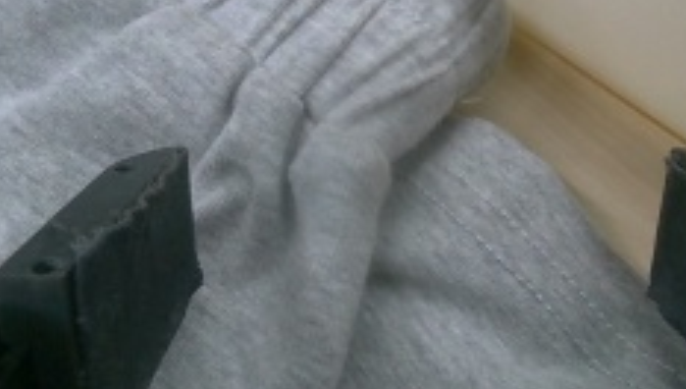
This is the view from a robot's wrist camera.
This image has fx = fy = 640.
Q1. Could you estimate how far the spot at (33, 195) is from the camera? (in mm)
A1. 138 millimetres

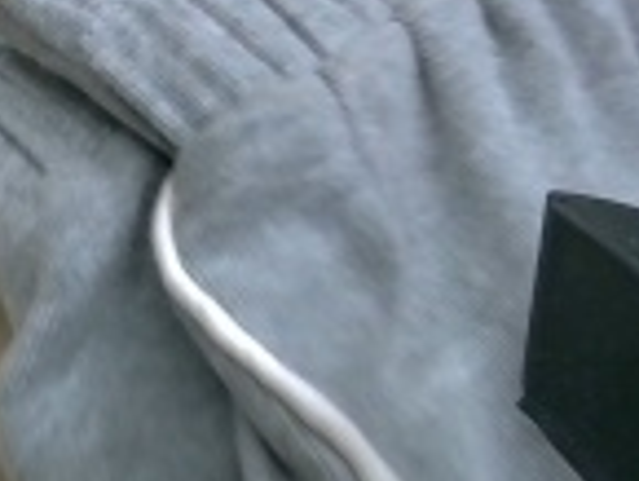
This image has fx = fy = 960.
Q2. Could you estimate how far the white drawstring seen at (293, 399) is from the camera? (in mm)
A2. 95 millimetres

